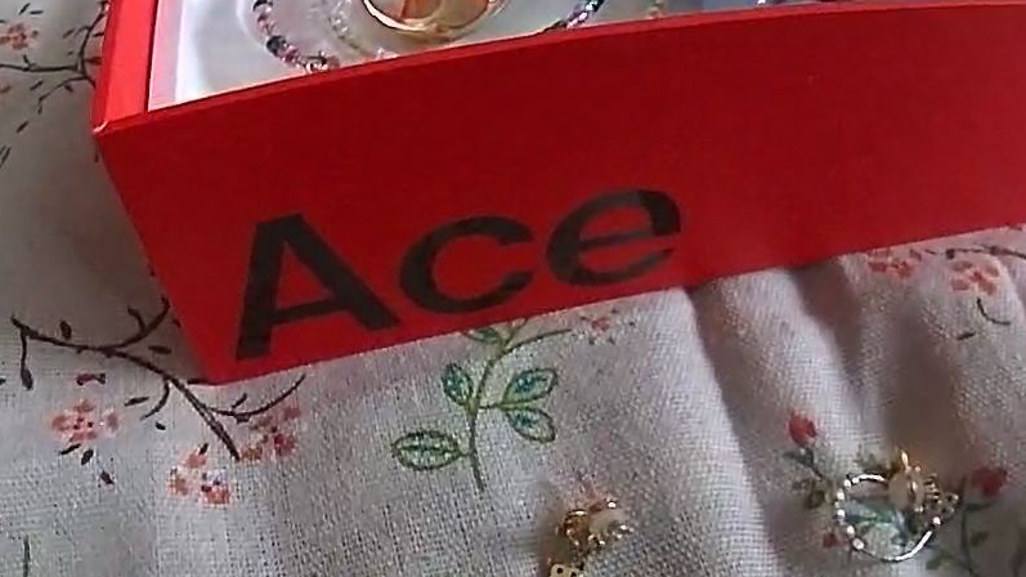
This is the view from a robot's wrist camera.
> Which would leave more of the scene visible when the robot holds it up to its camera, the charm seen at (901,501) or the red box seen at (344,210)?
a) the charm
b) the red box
a)
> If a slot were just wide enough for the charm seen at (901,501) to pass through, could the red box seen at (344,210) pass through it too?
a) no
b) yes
a)
